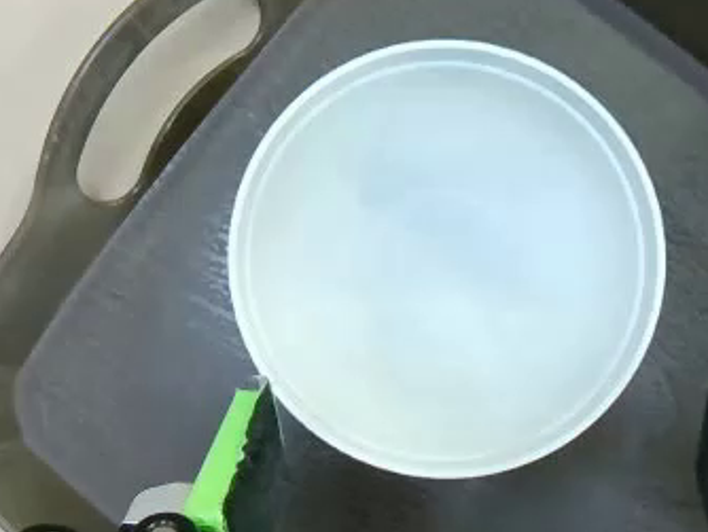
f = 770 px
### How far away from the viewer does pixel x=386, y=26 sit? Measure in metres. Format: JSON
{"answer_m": 0.253}

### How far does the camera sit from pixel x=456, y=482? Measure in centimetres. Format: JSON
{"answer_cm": 24.1}

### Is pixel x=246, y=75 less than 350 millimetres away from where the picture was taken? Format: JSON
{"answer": true}

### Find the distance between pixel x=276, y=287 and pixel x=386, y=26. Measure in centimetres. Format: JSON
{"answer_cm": 10.5}

